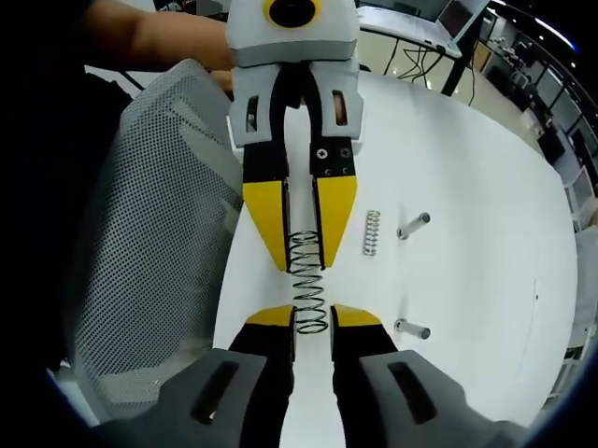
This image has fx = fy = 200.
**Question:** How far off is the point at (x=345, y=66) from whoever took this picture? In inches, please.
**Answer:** 3.8in from the camera.

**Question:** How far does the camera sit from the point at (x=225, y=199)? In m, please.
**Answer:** Somewhere near 0.256m.

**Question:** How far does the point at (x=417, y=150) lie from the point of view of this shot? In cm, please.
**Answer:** The camera is 26.9cm from the point at (x=417, y=150).

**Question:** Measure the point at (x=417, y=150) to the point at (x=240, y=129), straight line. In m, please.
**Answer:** roughly 0.282m

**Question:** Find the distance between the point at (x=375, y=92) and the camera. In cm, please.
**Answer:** About 32.5cm.

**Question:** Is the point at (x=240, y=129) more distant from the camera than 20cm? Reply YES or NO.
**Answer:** NO

